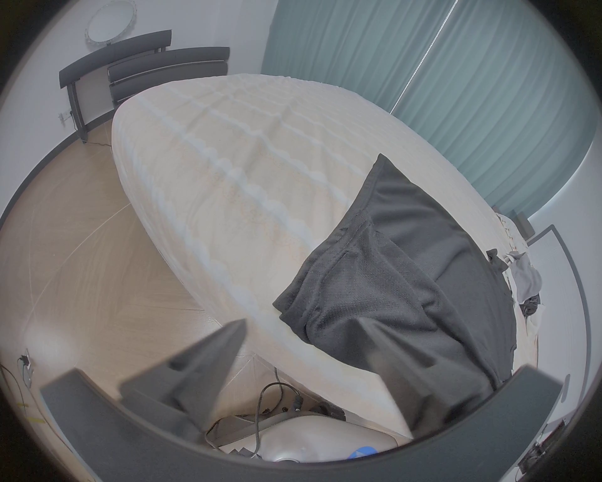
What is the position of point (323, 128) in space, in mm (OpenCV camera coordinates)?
(45, -217, 275)

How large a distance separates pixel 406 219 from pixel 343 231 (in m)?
0.115

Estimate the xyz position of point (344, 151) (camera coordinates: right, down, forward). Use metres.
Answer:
(0.073, -0.151, 0.248)

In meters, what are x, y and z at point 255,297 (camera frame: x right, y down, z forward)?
(-0.034, 0.042, 0.116)

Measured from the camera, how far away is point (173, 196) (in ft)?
0.430

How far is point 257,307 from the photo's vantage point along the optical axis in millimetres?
115

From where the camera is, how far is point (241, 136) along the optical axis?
18.9 centimetres

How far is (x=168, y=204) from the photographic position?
0.428 ft

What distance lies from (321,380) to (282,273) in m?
0.098

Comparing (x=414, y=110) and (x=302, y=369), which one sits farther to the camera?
(x=414, y=110)

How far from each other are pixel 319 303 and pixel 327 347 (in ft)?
0.110

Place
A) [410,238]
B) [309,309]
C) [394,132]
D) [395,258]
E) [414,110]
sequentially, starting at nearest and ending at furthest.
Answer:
[309,309]
[395,258]
[410,238]
[394,132]
[414,110]

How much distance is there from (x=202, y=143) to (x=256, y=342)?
231 millimetres

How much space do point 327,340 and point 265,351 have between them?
0.062 meters

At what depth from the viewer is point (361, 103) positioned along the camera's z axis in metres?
0.660

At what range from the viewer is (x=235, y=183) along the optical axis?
14.9cm

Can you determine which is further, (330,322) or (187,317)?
(187,317)

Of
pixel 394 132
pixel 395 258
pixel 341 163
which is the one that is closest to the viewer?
pixel 395 258

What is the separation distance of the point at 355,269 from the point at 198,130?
0.862 ft

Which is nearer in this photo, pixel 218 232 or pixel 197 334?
pixel 218 232

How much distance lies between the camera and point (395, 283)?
0.143m

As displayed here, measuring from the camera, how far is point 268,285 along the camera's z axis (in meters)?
0.118

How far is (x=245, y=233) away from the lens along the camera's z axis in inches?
5.10
